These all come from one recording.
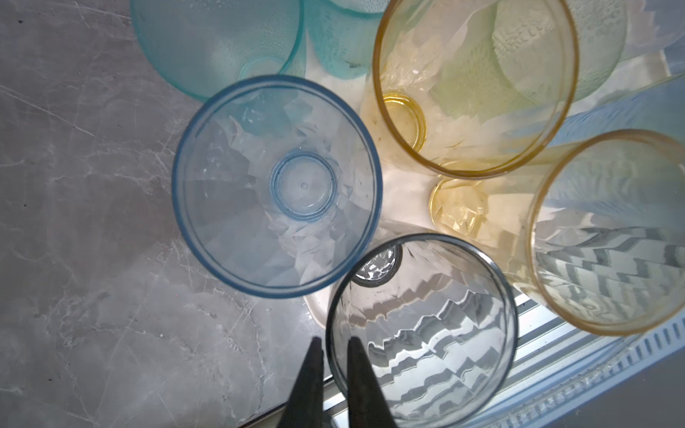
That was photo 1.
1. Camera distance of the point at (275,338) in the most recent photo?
Around 259 mm
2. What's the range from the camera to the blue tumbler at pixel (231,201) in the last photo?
Around 104 mm
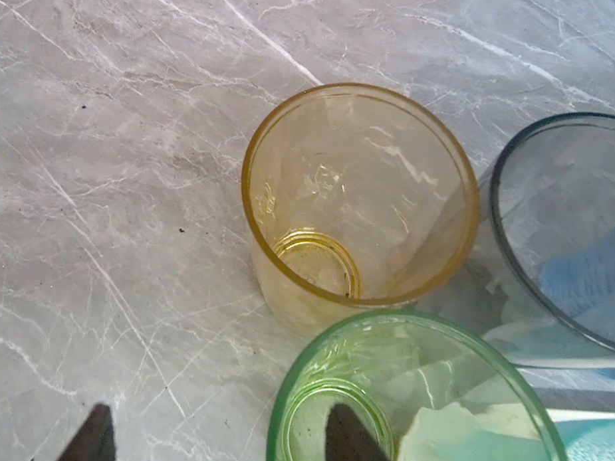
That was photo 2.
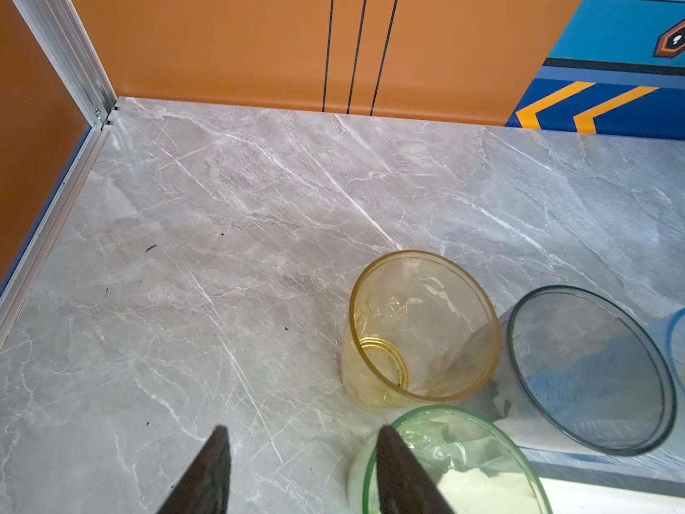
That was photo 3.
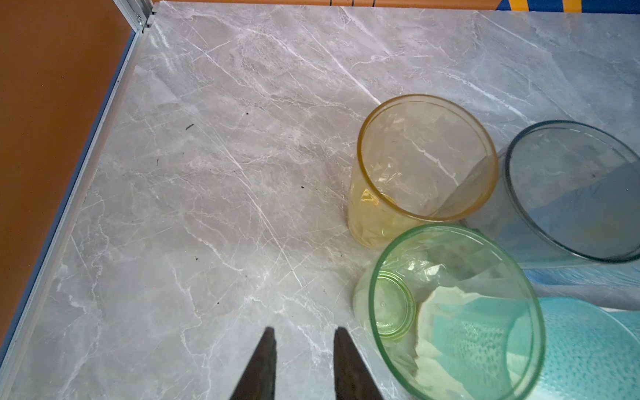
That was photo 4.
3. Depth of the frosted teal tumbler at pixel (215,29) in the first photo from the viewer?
Around 118 mm
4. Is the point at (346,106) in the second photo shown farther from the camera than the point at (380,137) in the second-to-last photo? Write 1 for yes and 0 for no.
0
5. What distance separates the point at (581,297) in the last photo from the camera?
Around 264 mm
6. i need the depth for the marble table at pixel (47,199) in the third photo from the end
Around 290 mm
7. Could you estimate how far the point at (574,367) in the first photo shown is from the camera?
Around 283 mm
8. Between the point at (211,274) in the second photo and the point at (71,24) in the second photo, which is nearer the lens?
The point at (211,274) in the second photo
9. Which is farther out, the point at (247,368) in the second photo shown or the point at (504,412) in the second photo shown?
The point at (247,368) in the second photo shown
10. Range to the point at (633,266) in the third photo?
Around 406 mm
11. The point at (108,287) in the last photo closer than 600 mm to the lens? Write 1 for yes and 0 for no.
1
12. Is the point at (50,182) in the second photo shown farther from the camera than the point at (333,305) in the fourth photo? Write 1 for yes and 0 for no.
1
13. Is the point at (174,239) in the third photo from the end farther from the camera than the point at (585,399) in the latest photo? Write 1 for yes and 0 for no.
1
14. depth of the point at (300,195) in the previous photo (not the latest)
Around 397 mm
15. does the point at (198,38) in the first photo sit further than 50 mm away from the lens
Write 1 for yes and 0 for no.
1
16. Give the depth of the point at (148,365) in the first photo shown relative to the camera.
Around 255 mm
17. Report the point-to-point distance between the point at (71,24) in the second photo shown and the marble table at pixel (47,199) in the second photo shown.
Around 156 mm
